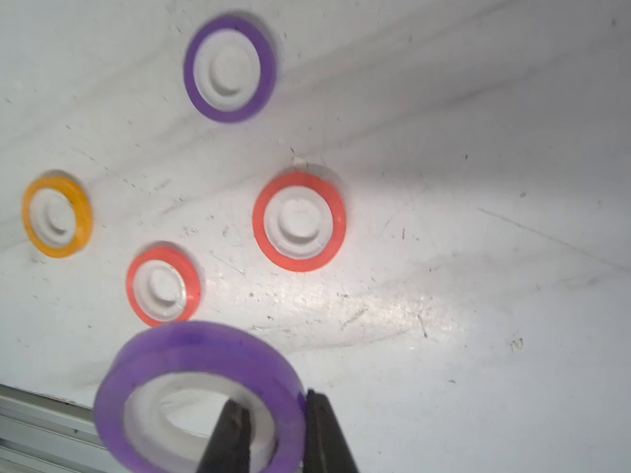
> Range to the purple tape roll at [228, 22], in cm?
20.0 cm
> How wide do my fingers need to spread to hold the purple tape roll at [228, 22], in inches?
2.2 in
